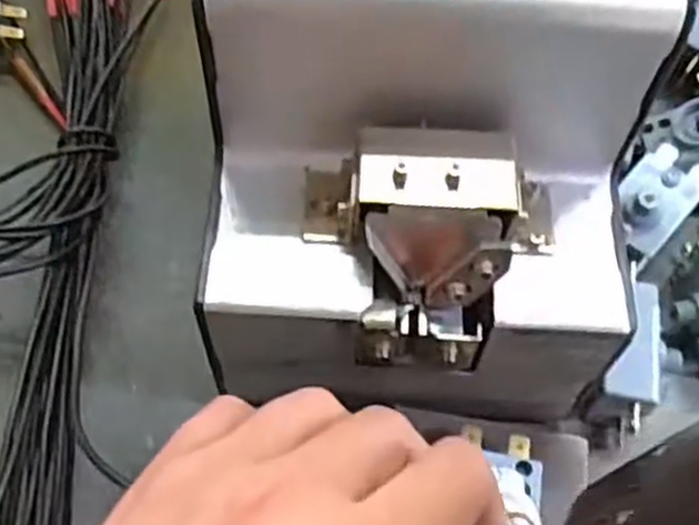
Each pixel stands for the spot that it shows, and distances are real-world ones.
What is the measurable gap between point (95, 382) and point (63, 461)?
3.6cm

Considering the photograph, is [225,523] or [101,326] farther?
[101,326]

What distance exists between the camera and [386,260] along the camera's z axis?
23.3 cm

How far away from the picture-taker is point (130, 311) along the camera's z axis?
326 millimetres

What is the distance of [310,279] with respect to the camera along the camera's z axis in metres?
0.24

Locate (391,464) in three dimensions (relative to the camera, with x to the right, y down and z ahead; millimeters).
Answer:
(10, 50, 199)

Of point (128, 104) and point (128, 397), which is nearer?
point (128, 397)

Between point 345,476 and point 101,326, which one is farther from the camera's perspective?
point 101,326

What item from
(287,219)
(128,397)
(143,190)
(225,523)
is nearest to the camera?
(225,523)

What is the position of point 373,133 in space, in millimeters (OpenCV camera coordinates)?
(7, -38, 238)

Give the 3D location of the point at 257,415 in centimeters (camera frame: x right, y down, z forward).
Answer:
(-2.5, 4.1, 21.9)

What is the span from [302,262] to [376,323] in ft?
0.10

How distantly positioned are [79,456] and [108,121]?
0.15m

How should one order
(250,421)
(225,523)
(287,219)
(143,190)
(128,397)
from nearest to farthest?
1. (225,523)
2. (250,421)
3. (287,219)
4. (128,397)
5. (143,190)

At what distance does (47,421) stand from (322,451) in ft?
0.38

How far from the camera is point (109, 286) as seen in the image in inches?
12.88

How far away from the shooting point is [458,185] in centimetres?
22.7

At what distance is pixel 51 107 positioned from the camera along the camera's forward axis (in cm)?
36.4

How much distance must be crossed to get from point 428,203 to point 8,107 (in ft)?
0.81

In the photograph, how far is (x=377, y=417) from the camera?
217 mm

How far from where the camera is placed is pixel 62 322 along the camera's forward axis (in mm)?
285

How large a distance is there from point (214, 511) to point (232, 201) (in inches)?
4.00

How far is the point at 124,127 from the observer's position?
0.35m
